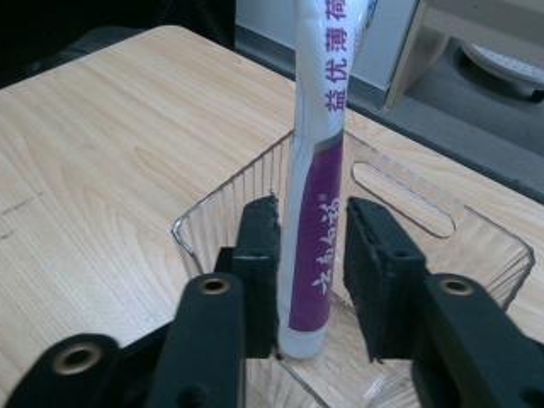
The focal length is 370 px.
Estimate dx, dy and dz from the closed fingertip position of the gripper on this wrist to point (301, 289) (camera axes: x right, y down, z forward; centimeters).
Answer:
(0.3, 3.4, 6.2)

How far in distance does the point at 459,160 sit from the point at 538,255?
1066 mm

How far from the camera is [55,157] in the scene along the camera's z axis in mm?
309

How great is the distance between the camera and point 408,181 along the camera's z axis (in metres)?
0.163

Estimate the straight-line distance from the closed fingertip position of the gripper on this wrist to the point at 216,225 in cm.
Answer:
6.0

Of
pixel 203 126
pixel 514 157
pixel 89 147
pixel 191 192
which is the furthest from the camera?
pixel 514 157

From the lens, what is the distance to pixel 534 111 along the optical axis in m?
1.453

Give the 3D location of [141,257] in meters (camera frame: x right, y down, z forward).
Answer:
(-0.088, 0.036, 0.254)

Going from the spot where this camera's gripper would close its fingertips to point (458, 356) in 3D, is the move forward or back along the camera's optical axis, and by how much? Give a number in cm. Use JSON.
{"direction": "back", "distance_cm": 5.7}

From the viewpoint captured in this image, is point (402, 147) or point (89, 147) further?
point (402, 147)

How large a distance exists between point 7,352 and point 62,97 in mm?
247

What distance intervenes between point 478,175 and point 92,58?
0.415 metres

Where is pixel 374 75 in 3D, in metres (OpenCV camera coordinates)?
(0.380, -0.474, 1.353)

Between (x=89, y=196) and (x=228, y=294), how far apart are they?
255mm

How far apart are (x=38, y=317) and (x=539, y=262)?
13.66 inches

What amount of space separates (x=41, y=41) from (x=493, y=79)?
1803 millimetres

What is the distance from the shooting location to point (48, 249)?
253 mm

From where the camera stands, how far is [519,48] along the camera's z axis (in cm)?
102.5

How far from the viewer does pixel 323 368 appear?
8.39 inches

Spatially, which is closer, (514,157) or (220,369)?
(220,369)

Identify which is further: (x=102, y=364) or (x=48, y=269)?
(x=48, y=269)

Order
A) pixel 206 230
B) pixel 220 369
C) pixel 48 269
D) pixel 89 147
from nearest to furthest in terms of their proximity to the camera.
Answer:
1. pixel 220 369
2. pixel 206 230
3. pixel 48 269
4. pixel 89 147

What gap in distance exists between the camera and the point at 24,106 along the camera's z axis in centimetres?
34.9

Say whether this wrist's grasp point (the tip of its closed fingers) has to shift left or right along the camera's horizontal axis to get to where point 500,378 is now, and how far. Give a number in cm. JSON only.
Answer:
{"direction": "right", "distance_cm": 1.9}

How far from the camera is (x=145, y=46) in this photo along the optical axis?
43.4cm

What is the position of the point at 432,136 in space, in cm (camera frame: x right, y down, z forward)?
(57.3, -24.0, 130.2)

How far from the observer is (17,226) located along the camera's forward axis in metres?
0.262
